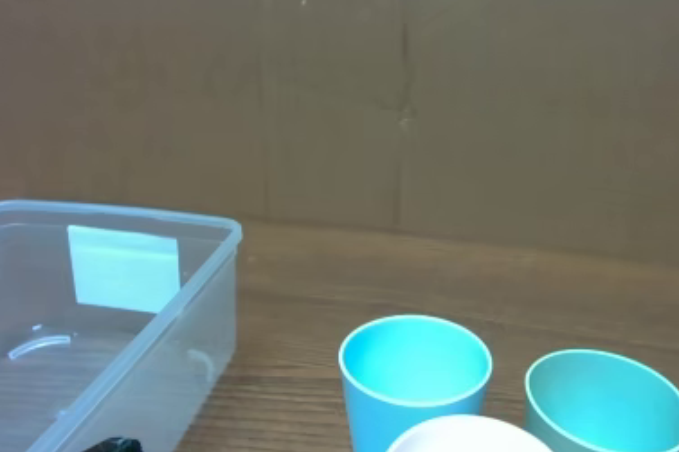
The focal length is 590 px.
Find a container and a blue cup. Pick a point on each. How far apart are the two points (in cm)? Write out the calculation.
Container: pixel (44, 317), depth ≈ 43.6 cm
Blue cup: pixel (415, 361), depth ≈ 33.4 cm
Gap in the image plane ≈ 27.9 cm
Depth gap = 43.6 - 33.4 = 10.2 cm
Total distance = sqrt(gap in the image plane^2 + depth gap^2) = sqrt(27.9^2 + 10.2^2) = 29.7 cm
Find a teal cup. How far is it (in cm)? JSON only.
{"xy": [607, 411], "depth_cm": 31.4}
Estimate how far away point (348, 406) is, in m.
0.296
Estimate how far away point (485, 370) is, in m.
0.295
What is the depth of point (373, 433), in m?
0.285
